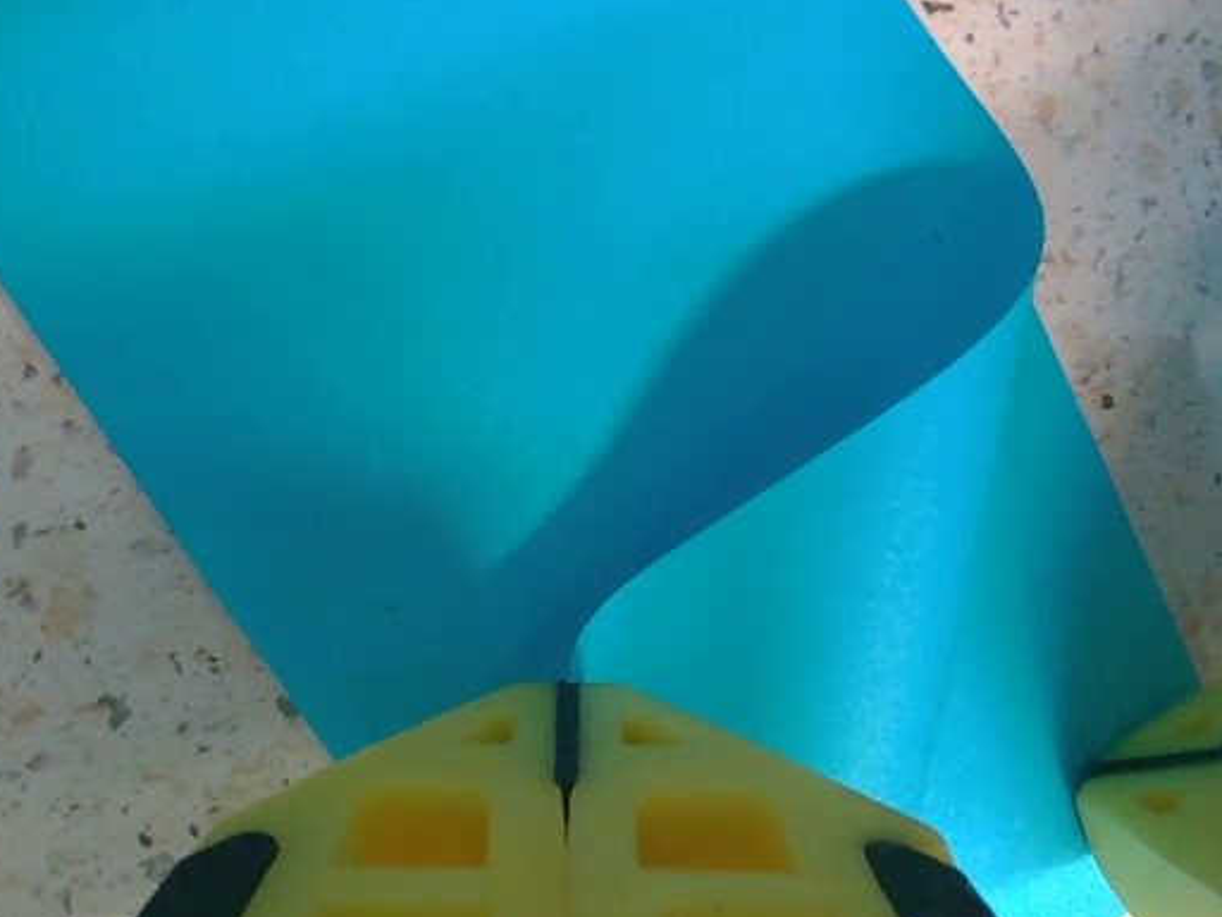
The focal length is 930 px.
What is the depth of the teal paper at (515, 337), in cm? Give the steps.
Actual size ~ 10.0 cm
Endpoints: (196, 558), (935, 48)
Size in pixels = sqrt((935 - 196)**2 + (558 - 48)**2) = 898 px
Distance from the camera = focal length * actual size / size in pixels = 930 * 10.0 / 898 = 10.4 cm
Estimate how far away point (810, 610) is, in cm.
10.8
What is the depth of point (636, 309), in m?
0.10
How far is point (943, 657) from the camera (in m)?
0.12
